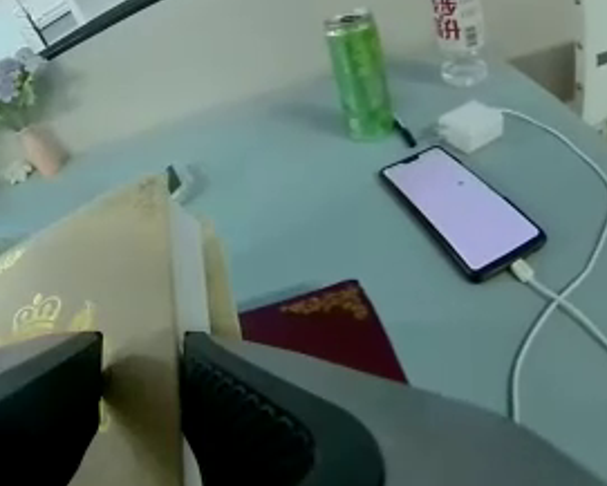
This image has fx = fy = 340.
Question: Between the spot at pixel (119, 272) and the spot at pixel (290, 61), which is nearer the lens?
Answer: spot at pixel (119, 272)

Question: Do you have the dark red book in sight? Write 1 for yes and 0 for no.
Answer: 1

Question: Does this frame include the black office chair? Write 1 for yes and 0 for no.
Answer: 0

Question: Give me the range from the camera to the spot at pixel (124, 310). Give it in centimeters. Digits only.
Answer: 10.6

